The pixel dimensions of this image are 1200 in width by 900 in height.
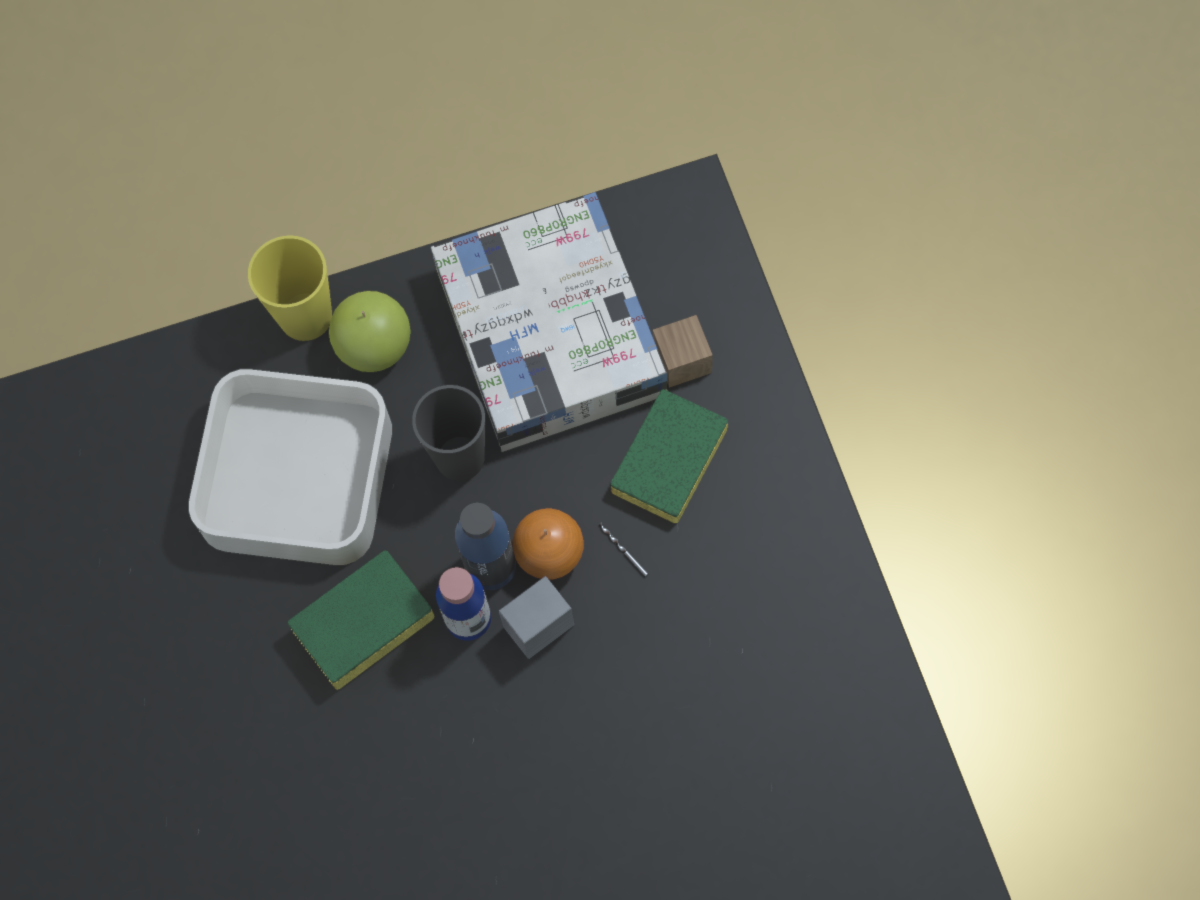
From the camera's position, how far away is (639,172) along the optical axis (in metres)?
2.92

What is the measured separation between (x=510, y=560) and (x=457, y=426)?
0.15 meters

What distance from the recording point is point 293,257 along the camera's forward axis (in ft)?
6.83

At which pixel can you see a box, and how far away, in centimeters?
[549, 321], 206.3 centimeters

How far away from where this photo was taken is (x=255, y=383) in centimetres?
208.6

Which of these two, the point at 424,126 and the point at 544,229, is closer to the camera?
the point at 544,229

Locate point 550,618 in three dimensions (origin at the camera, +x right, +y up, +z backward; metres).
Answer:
(-0.045, -0.154, -1.962)

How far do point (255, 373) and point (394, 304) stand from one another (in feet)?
0.49

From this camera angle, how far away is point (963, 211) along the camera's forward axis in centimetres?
288.3

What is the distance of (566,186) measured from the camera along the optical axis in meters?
2.92

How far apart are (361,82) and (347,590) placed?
117.9cm

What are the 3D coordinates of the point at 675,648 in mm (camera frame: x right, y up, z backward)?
(70, -185, -2006)

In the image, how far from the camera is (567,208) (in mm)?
2105

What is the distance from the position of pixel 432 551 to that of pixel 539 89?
110.4 centimetres

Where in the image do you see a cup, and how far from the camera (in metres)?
(452, 429), 2.068 metres

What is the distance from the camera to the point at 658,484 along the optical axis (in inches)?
80.16

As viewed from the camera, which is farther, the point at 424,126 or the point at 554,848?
the point at 424,126

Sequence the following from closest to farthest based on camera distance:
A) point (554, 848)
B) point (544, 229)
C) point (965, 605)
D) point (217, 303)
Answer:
point (554, 848)
point (544, 229)
point (965, 605)
point (217, 303)

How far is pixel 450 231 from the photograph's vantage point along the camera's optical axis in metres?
2.90
